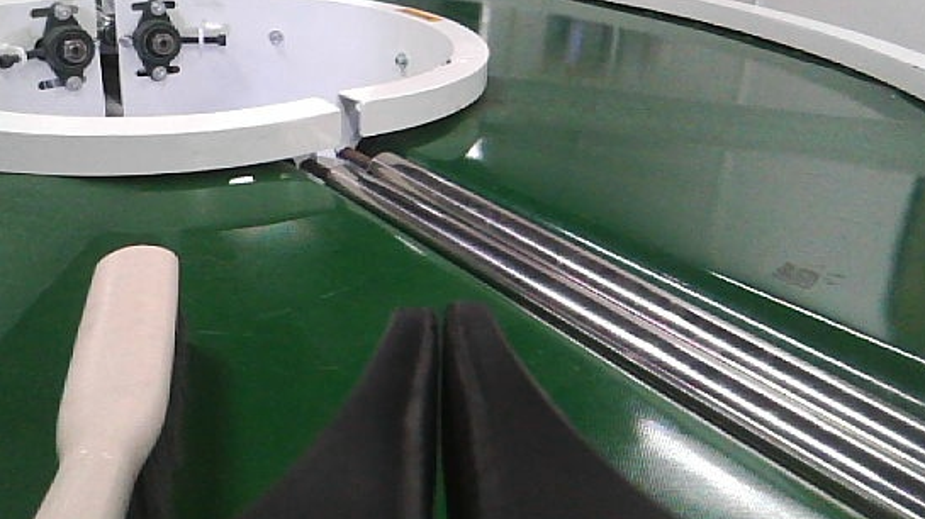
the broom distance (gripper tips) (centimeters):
22
